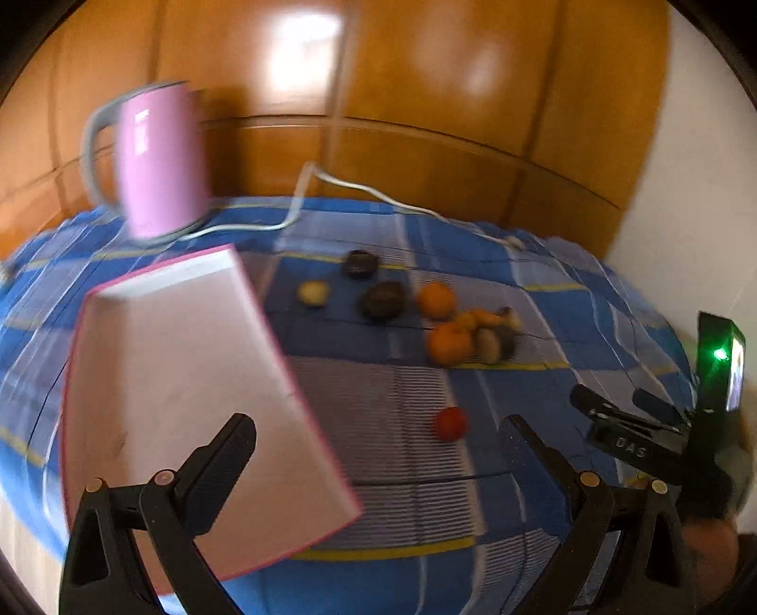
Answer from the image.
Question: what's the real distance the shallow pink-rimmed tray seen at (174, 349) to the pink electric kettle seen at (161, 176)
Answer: 0.262 m

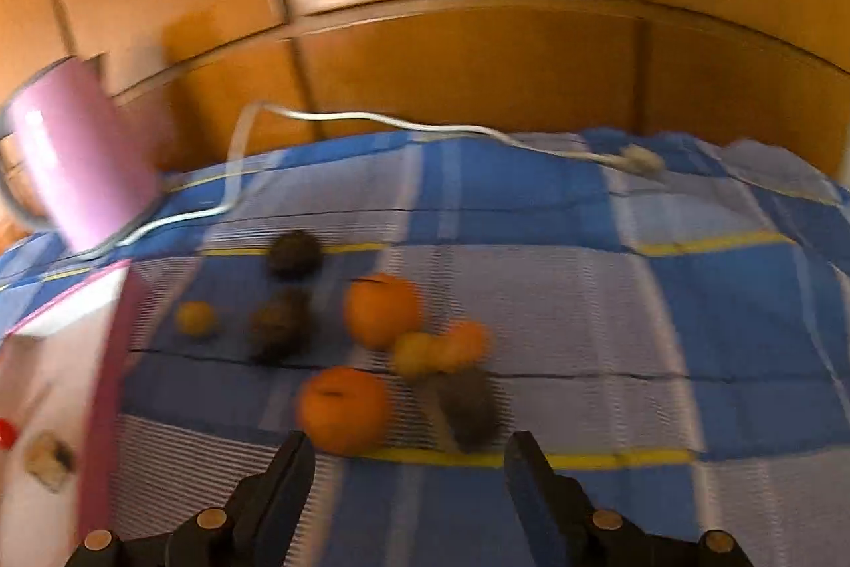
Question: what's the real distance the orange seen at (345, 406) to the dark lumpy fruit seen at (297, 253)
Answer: 0.143 m

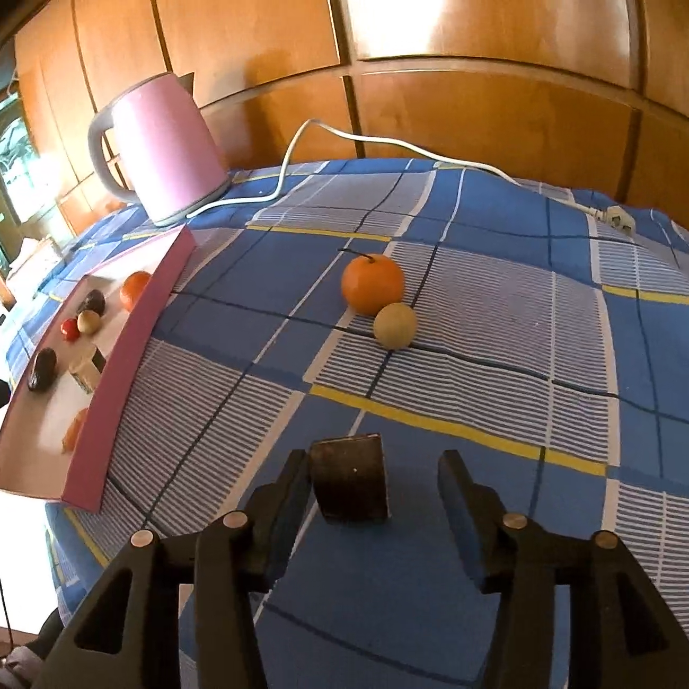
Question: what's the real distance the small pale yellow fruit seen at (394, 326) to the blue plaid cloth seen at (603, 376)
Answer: 0.130 m

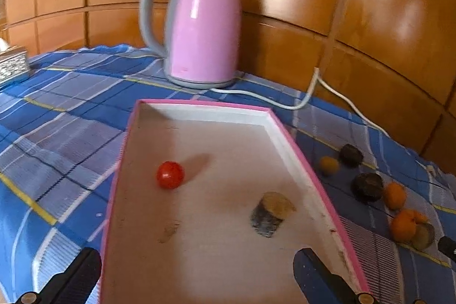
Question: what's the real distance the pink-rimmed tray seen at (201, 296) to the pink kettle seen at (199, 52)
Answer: 0.378 m

